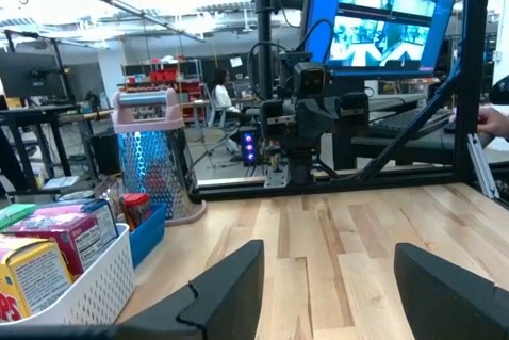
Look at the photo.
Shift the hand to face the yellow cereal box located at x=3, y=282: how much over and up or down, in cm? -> left by 24.8 cm, down by 10.5 cm
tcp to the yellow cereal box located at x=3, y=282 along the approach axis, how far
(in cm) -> 13.6 cm
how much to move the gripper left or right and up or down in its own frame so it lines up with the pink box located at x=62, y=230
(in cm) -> left by 22.9 cm, down by 8.3 cm
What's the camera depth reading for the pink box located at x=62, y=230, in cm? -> 31.4 cm
